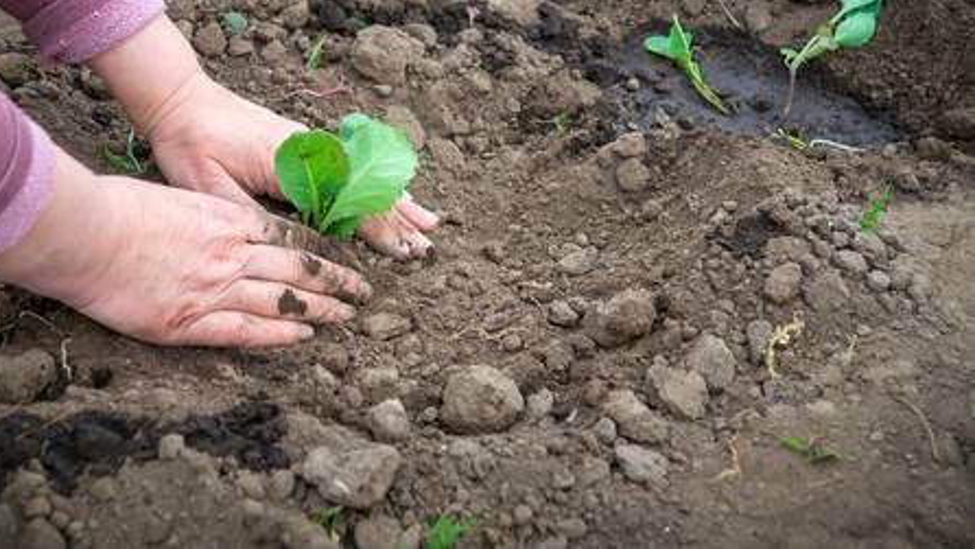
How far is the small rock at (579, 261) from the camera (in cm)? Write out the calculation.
Edge pixels: (557, 269), (597, 255)
Physical span ≈ 2.6 cm
Span in the image = √((597 - 557)² + (269 - 255)²) = 42 px
Focal length ≈ 1630 px
Depth = focal length · physical span / span in the image = 1630 · 2.6 / 42 = 100.9 cm
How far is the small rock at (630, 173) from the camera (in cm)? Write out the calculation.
Edge pixels: (614, 174), (651, 174)
Physical span ≈ 2.4 cm
Span in the image = 651 - 614 = 37 px
Depth = focal length · physical span / span in the image = 1630 · 2.4 / 37 = 105.7 cm
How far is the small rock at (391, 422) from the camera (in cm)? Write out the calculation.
Edge pixels: (365, 419), (410, 419)
Physical span ≈ 2.3 cm
Span in the image = 410 - 365 = 45 px
Depth = focal length · physical span / span in the image = 1630 · 2.3 / 45 = 83.3 cm
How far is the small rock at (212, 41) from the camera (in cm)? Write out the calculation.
Edge pixels: (210, 21), (210, 57)
Physical span ≈ 2.4 cm
Span in the image = 57 - 21 = 36 px
Depth = focal length · physical span / span in the image = 1630 · 2.4 / 36 = 108.7 cm
